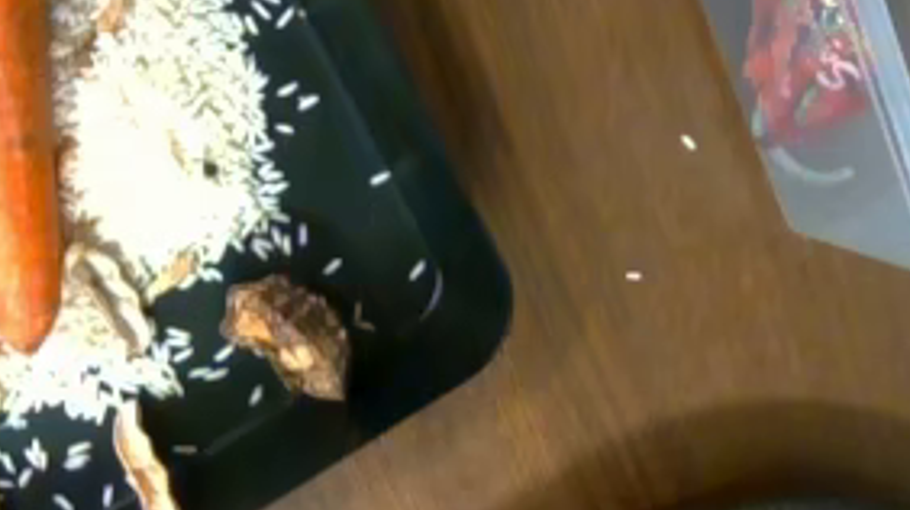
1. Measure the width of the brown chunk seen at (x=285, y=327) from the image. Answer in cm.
Around 2.4 centimetres.
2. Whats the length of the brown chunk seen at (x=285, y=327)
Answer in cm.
Around 4.1 centimetres.
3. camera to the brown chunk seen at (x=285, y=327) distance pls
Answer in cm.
Around 30.6 centimetres.
